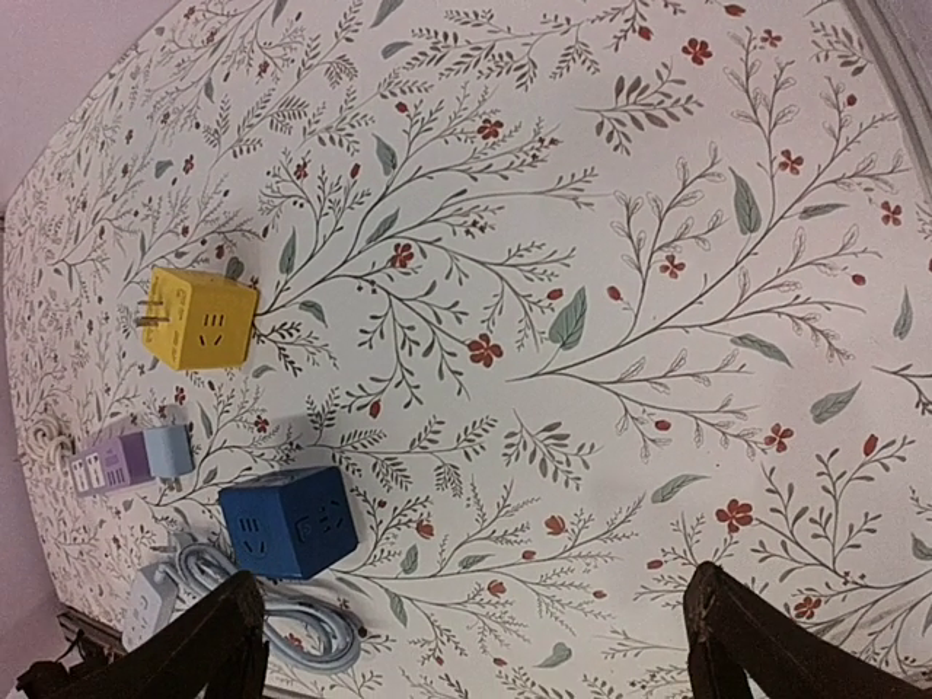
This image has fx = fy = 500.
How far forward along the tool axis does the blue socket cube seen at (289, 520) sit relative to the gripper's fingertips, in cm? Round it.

Approx. 13cm

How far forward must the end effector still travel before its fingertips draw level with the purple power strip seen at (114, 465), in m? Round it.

Approx. 0.24m

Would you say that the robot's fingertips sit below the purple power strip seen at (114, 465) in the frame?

Yes

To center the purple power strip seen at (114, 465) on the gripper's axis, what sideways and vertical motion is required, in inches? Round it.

13in to the left and 7in down

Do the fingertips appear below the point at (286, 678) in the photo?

No

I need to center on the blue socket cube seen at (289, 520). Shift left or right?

Left

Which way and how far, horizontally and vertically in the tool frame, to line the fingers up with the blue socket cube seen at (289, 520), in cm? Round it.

10cm to the left and 11cm down

